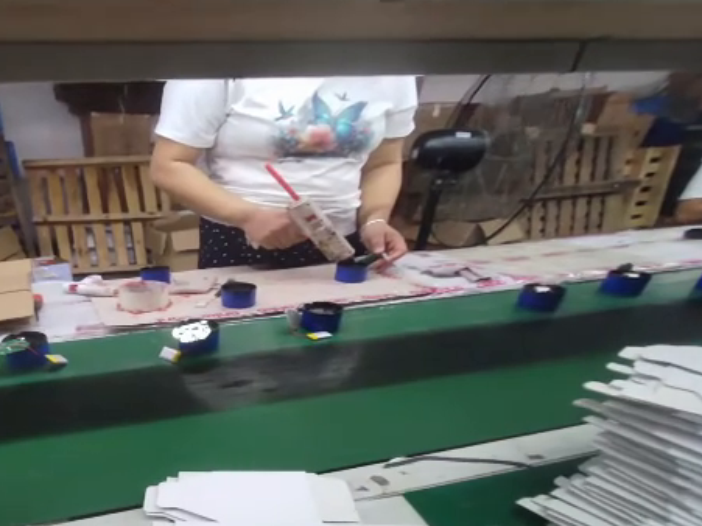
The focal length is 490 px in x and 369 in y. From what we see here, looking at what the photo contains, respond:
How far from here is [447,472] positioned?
434mm

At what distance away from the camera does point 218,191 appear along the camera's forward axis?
959 mm

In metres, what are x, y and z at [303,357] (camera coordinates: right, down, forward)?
(-0.058, 0.163, 0.664)

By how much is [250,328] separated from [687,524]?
1.682 ft

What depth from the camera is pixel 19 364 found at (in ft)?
1.740

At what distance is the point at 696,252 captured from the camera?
144.8 cm

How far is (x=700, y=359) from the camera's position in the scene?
420 mm

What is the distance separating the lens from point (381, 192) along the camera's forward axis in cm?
119.3

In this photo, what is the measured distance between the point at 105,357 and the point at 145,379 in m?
0.083

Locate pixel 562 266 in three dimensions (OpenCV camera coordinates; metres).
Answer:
(0.395, 0.028, 1.204)

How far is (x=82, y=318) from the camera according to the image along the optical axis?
68.9cm

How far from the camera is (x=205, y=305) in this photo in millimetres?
799

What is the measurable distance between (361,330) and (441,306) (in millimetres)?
187

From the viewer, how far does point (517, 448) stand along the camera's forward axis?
0.493m

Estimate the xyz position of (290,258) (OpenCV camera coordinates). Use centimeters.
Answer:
(-12.5, -1.6, 109.1)

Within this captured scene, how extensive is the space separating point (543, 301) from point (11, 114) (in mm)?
3421

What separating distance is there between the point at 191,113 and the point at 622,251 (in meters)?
1.012

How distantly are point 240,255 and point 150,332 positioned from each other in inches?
16.77
